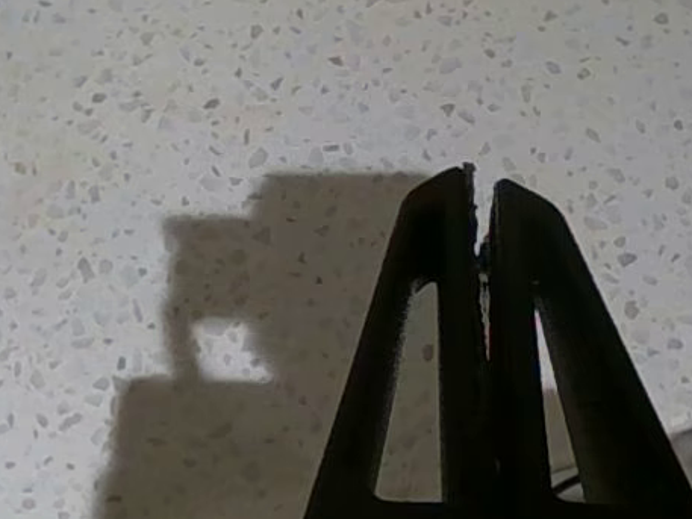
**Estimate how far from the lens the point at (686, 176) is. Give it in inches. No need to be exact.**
about 10 inches

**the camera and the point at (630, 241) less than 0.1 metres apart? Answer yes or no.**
no

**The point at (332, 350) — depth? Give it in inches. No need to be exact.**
about 10 inches

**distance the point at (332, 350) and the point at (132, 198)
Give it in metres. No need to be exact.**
about 0.07 metres

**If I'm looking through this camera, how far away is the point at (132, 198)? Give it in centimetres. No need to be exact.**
about 26 centimetres

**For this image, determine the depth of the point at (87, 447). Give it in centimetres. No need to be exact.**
about 24 centimetres

